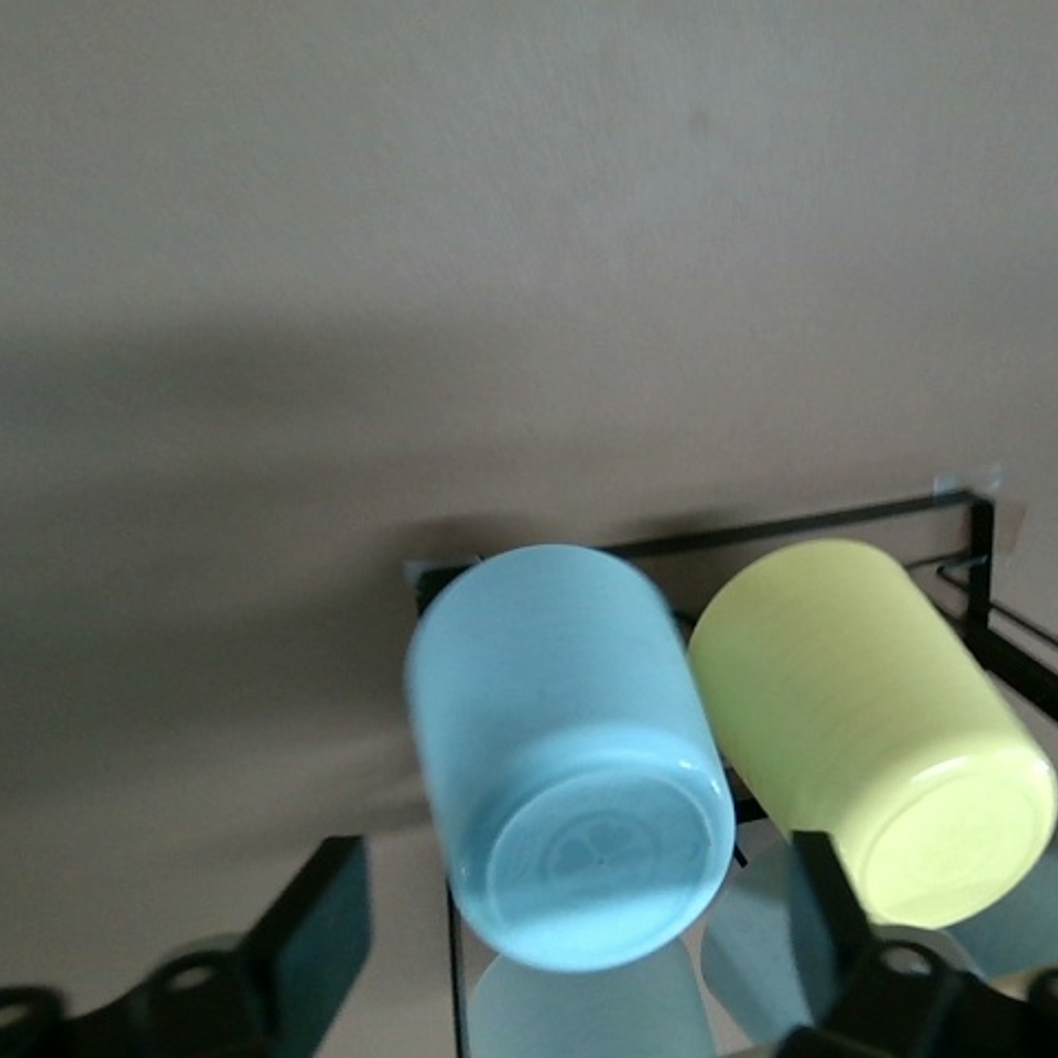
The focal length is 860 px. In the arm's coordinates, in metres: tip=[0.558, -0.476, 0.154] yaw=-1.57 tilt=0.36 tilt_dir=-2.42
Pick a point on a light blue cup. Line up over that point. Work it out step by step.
Light blue cup: at (571, 774)
Going straight down, the gripper lands at: (579, 854)
Error right in the image: about 0.000 m
Error up in the image: about 0.017 m
Image right, in the arm's axes = (cos(yaw), sin(yaw)) = (cos(-1.57), sin(-1.57)) = (0.001, -1.000)
Image up, in the arm's axes = (-sin(yaw), cos(yaw)) = (1.000, 0.001)
Move = error right * image right + error up * image up = 0.000 * (0.001, -1.000) + 0.017 * (1.000, 0.001) = (0.017, 0.000) m
Goal = tip + move = (0.558, -0.476) + (0.017, 0.000) = (0.575, -0.476) m
Length of the move = sqrt(0.017^2 + 0.000^2) = 0.017 m
Already lined up (within 0.02 m)? 0.017 < 0.02, so yes
